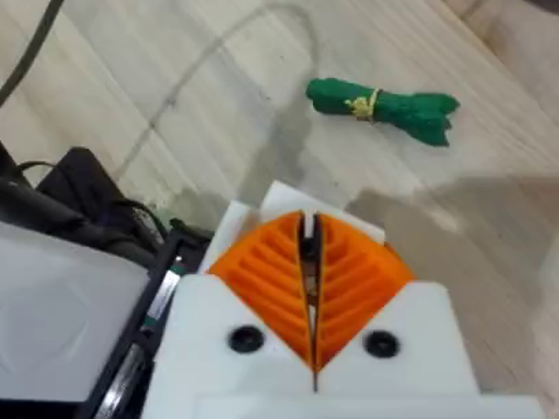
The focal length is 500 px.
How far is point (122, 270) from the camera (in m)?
0.205
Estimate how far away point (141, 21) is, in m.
0.421
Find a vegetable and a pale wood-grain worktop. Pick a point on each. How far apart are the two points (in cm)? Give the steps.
Vegetable: pixel (386, 105), depth ≈ 33.7 cm
Pale wood-grain worktop: pixel (543, 283), depth ≈ 33.1 cm
Difference in the image plane ≈ 15.7 cm
Depth difference = 33.7 - 33.1 = 0.6 cm
Straight-line distance = √(difference in the image plane² + depth difference²) = √(15.7² + 0.6²) = 15.7 cm
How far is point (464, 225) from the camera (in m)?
0.345
